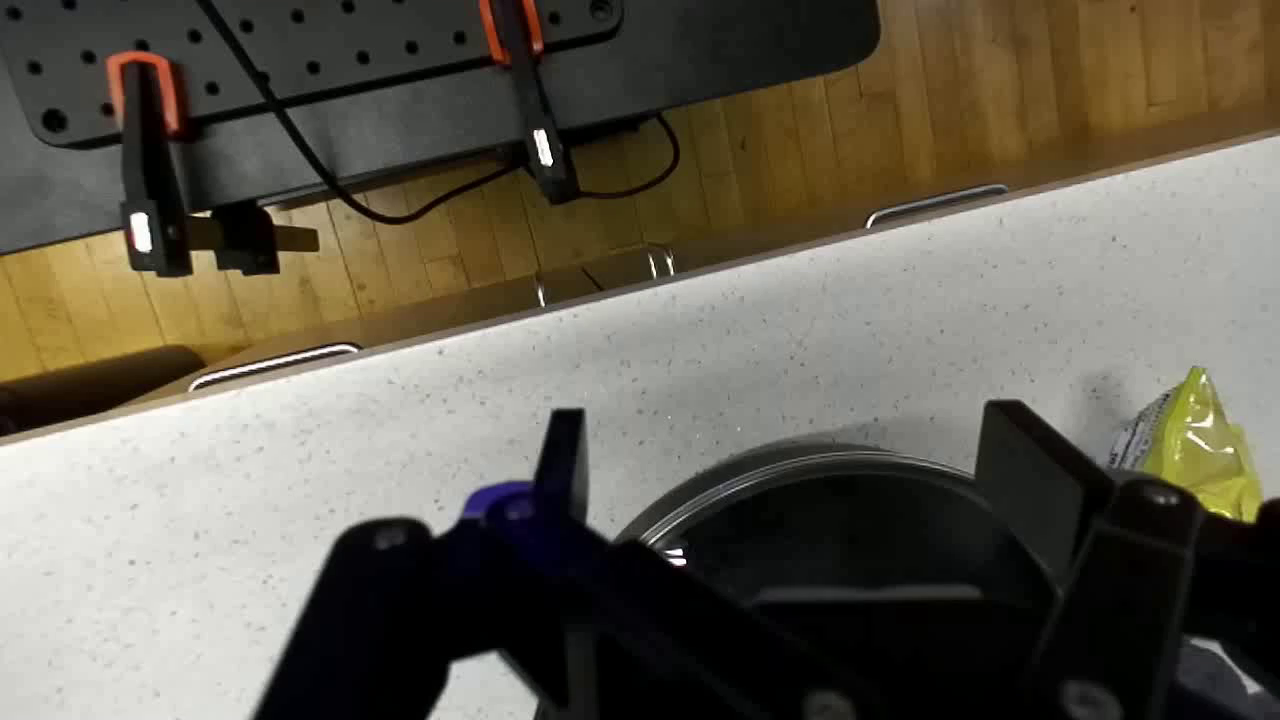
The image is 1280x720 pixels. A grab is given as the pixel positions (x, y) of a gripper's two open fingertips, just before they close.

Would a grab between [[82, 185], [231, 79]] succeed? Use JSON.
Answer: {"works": true}

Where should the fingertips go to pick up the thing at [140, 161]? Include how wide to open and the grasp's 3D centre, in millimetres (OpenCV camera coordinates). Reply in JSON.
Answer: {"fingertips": [[108, 200], [209, 133]], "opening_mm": 56, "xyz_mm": [-220, -83, 330]}

